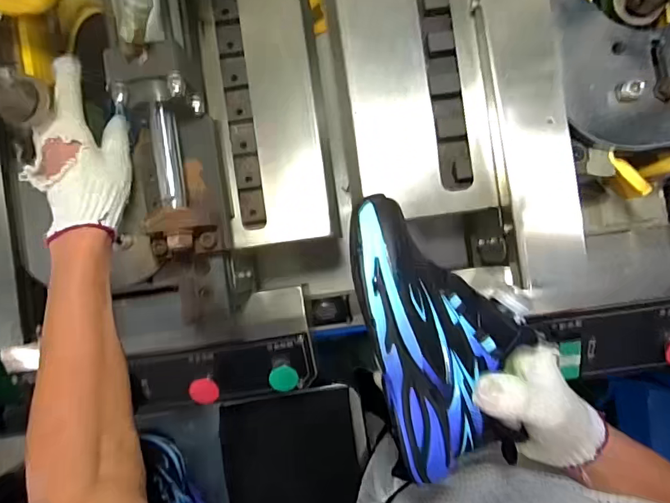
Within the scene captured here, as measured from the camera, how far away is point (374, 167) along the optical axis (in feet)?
1.344

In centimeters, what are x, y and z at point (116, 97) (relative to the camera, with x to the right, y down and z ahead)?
(-20.3, -14.3, 41.5)

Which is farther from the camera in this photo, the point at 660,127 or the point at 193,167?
the point at 193,167

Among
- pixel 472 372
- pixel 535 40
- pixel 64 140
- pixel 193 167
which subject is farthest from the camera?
pixel 193 167

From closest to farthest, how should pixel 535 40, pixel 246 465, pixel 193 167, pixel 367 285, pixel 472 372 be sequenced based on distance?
pixel 367 285 < pixel 472 372 < pixel 535 40 < pixel 193 167 < pixel 246 465

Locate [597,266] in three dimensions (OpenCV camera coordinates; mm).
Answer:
(298, 18, 499)

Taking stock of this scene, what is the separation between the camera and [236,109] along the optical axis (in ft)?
1.712

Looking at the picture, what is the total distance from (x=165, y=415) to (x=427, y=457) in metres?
0.621

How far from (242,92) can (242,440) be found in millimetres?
597

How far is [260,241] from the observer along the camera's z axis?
0.516 m

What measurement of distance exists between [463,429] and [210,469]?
634mm

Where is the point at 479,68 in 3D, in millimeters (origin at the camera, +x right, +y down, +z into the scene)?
(131, -165, 400)

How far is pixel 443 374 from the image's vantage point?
0.294 m

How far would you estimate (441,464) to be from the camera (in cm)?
30.5

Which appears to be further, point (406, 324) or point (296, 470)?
point (296, 470)

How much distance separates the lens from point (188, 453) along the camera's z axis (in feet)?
2.584

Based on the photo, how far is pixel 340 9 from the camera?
0.408m

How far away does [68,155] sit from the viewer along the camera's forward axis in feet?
1.407

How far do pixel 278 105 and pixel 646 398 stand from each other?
1.444 metres

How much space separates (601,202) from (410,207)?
0.239m

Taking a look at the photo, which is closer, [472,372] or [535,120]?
[472,372]

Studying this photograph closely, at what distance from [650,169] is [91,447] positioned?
1.848 ft

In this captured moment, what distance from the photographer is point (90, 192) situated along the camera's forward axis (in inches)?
16.89
